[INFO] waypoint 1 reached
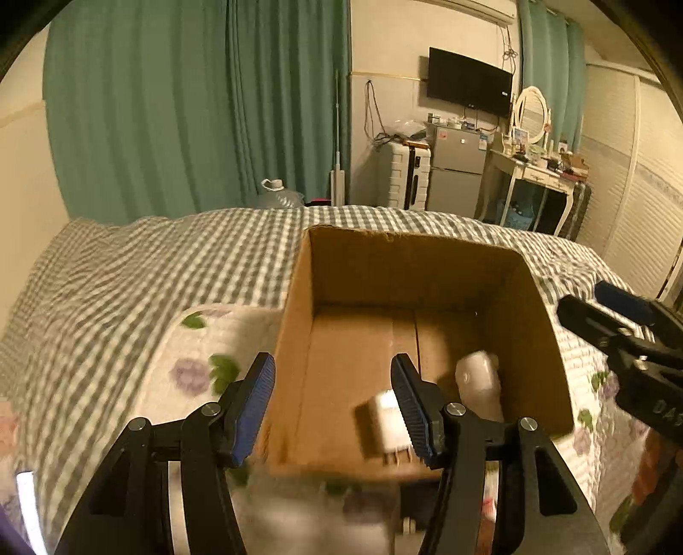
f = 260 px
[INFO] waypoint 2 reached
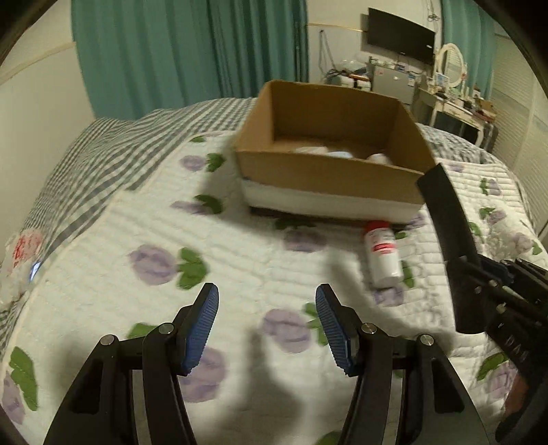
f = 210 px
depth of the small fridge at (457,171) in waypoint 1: 1499 mm.
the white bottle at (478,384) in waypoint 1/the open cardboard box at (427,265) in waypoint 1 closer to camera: The white bottle.
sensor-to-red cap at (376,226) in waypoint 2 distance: 227 mm.
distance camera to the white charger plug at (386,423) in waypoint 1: 202 mm.
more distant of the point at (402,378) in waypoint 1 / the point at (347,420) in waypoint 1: The point at (347,420) in waypoint 1.
